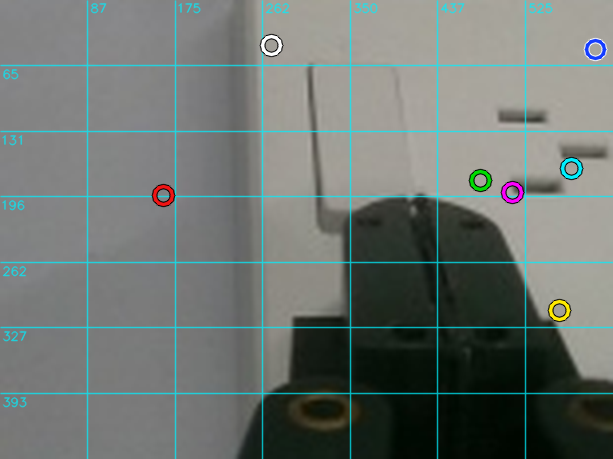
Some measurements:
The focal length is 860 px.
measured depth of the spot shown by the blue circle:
6 in
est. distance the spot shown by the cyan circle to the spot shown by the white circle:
2 in
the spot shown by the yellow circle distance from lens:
5 in
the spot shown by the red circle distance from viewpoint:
6 in
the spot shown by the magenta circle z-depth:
5 in
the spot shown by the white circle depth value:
5 in
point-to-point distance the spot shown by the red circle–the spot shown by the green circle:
2 in
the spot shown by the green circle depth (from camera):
5 in
